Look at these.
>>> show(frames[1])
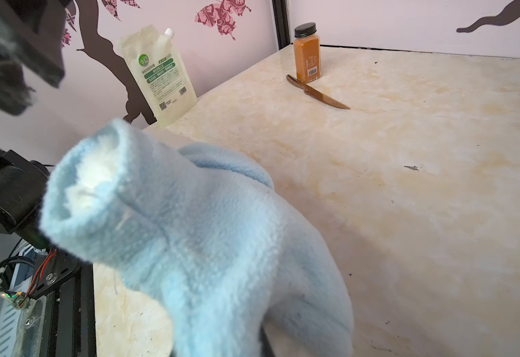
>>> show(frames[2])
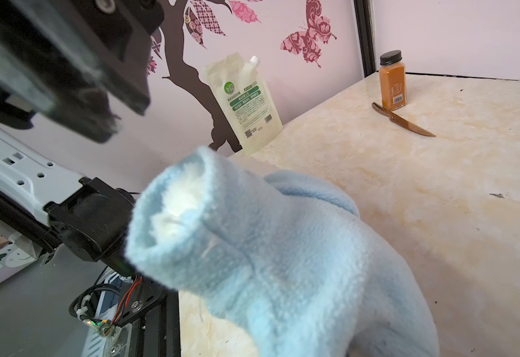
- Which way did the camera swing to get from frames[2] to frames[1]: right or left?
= right
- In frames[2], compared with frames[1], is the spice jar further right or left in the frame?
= right
